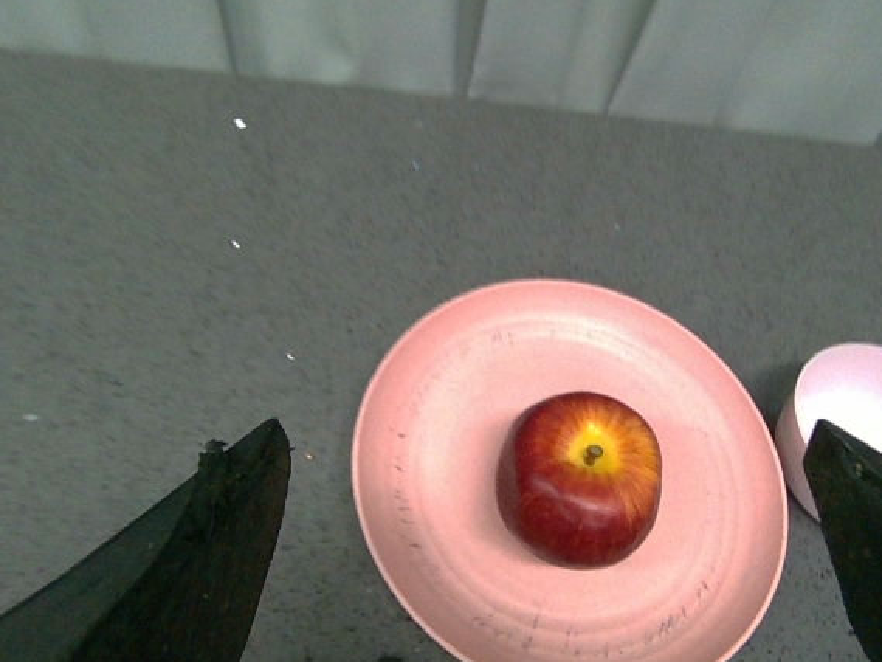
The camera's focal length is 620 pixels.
Q1. What's the grasp width for the apple at (582, 459)? Use inches.
A1. 2.8 in

Q2. Which one is more in the foreground, the plate at (654, 620) or the bowl at (878, 393)?
A2. The plate

Q3. What depth would a depth sensor at the camera report for the apple at (582, 459)? Use inches.
A3. 10.6 in

Q4. What distance separates the apple at (582, 459) from the plate at (654, 620)? Use inches.
A4. 3.9 in

